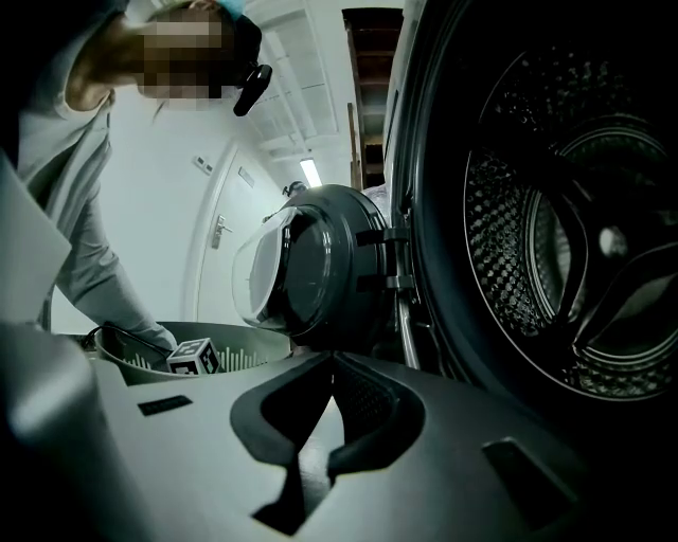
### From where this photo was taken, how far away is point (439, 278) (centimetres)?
That's 18.6 centimetres.

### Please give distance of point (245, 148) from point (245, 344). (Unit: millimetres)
About 2187 millimetres apart.

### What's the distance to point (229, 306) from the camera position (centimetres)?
Roughly 144.7 centimetres from the viewpoint.

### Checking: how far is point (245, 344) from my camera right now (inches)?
Somewhere near 14.2 inches.

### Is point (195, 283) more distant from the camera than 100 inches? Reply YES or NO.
NO

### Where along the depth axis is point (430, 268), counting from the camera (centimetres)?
That's 19.2 centimetres.

